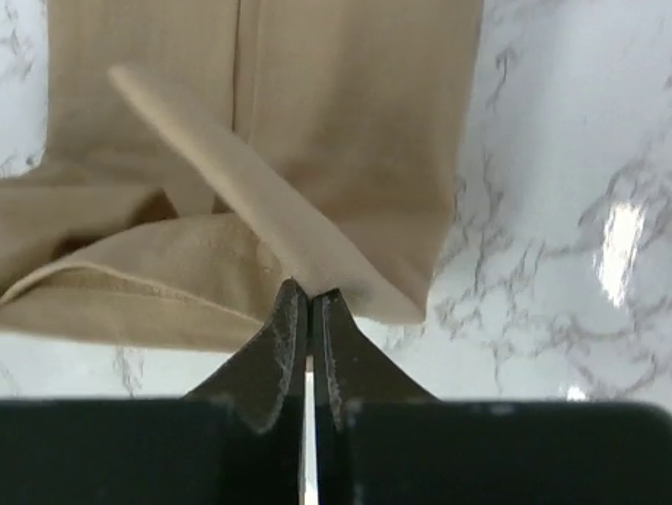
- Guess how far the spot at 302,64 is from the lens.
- That's 0.253 meters.
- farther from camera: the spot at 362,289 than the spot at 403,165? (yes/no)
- No
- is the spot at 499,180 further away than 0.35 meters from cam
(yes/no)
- No
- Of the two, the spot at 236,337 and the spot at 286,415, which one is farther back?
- The spot at 236,337 is the farther one.
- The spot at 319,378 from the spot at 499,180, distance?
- Close to 0.174 meters.
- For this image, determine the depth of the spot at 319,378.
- Depth: 0.088 meters.
